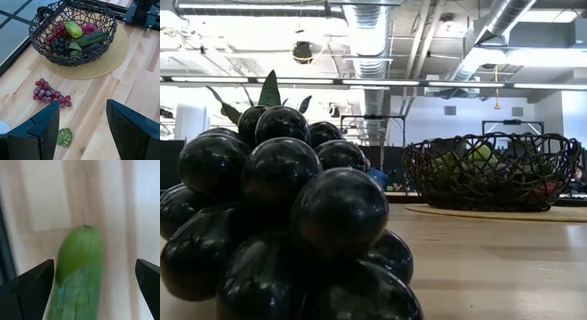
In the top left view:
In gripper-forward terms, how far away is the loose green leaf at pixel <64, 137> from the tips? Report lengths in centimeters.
about 23.5 cm
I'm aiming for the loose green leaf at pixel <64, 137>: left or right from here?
left
